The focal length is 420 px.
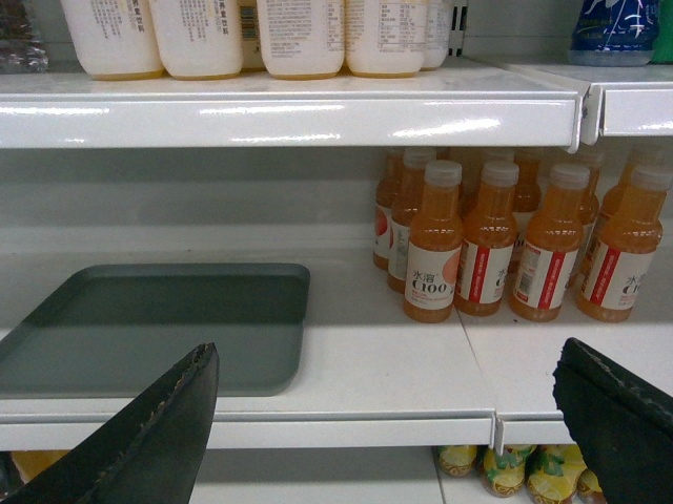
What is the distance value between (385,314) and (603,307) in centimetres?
27.6

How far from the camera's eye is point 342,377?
45.1cm

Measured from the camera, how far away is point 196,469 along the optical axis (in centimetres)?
9.2

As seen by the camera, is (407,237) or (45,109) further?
(407,237)

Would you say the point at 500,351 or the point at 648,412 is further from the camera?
the point at 500,351

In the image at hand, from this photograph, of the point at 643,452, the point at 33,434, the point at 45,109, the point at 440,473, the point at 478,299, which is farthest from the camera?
the point at 440,473

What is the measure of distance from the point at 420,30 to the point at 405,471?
0.620 m

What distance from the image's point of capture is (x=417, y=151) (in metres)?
0.515

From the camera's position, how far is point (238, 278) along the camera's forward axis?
622mm

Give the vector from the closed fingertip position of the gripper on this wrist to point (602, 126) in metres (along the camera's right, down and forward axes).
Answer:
(0.154, -0.107, 0.164)

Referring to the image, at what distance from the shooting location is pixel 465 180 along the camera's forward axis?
0.513m

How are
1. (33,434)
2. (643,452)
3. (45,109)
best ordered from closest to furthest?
(643,452), (45,109), (33,434)

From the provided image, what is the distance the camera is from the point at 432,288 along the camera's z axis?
506mm

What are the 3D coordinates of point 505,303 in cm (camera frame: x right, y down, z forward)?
(21.9, 6.1, 57.3)

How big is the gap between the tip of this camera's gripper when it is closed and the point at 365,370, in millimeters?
374

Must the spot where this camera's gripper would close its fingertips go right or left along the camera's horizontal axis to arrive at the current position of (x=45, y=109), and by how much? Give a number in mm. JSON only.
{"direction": "left", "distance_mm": 192}

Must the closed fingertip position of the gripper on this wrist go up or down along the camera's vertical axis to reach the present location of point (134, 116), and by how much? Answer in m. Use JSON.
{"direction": "up", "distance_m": 0.112}

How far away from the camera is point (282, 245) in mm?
696

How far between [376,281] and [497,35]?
1.238 ft

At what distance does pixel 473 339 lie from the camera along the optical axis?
51.3 centimetres

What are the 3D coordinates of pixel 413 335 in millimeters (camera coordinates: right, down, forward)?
(85, 94, 516)

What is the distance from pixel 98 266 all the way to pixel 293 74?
481mm

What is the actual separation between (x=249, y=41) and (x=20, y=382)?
42.1cm

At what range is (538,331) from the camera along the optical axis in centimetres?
52.8

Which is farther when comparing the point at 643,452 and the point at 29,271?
the point at 29,271

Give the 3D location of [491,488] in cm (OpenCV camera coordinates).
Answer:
(21.8, 34.1, 62.0)

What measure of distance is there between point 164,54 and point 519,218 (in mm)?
436
